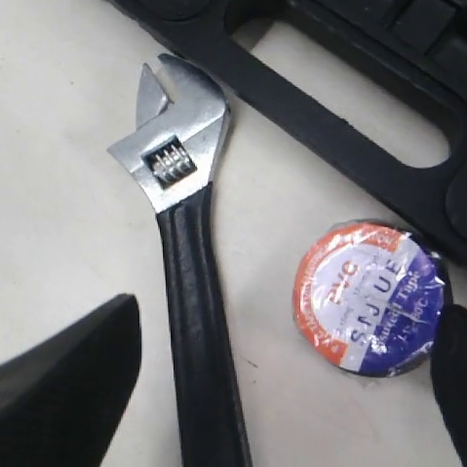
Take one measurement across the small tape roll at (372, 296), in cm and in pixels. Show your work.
Actual size: about 5.0 cm
Opposite edges: (340, 367), (397, 230)
Apparent size = sqrt((397 - 340)^2 + (367 - 230)^2) = 148 px
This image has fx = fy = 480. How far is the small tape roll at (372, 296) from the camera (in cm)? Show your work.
Distance = focal length * actual size / apparent size = 480 * 5.0 / 148 = 16.2 cm
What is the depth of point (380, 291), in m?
0.164
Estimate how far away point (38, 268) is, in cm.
19.3
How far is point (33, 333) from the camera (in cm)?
18.7
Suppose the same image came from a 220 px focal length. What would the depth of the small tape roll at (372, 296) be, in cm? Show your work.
Distance = focal length * actual size / apparent size = 220 * 5.0 / 148 = 7.4 cm
